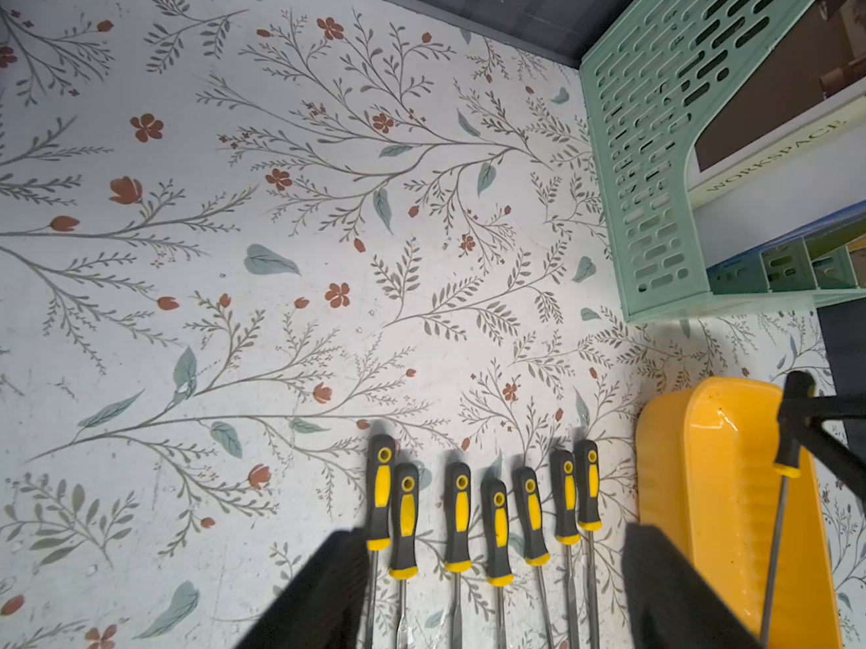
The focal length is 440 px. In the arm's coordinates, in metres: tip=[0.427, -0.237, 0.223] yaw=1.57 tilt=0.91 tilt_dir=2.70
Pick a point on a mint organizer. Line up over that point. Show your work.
Mint organizer: at (672, 60)
Spot straight below the gripper: (326, 490)
Error right in the picture ~ 0.214 m
Error up in the picture ~ 0.300 m
Picture right, in the arm's axes = (cos(yaw), sin(yaw)) = (cos(1.57), sin(1.57)) = (0.001, 1.000)
Picture up, in the arm's axes = (-sin(yaw), cos(yaw)) = (-1.000, 0.001)
Move = error right * picture right + error up * picture up = 0.214 * (0.001, 1.000) + 0.300 * (-1.000, 0.001) = (-0.300, 0.214) m
New position = tip + move = (0.427, -0.237) + (-0.300, 0.214) = (0.127, -0.023) m
Length of the move = sqrt((-0.300)**2 + 0.214**2) = 0.369 m
Lined up already (within 0.02 m)? 0.369 >= 0.02, so no
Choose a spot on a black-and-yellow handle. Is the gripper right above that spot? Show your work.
Black-and-yellow handle: at (457, 500)
Spot straight below the gripper: (326, 490)
Error right in the picture ~ 0.079 m
Error up in the picture ~ -0.007 m
Picture right, in the arm's axes = (cos(yaw), sin(yaw)) = (cos(1.57), sin(1.57)) = (0.001, 1.000)
Picture up, in the arm's axes = (-sin(yaw), cos(yaw)) = (-1.000, 0.001)
Move = error right * picture right + error up * picture up = 0.079 * (0.001, 1.000) + (-0.007) * (-1.000, 0.001) = (0.007, 0.079) m
New position = tip + move = (0.427, -0.237) + (0.007, 0.079) = (0.434, -0.158) m
Length of the move = sqrt(0.007**2 + 0.079**2) = 0.079 m
Lined up (within 0.02 m)? 0.079 >= 0.02, so no
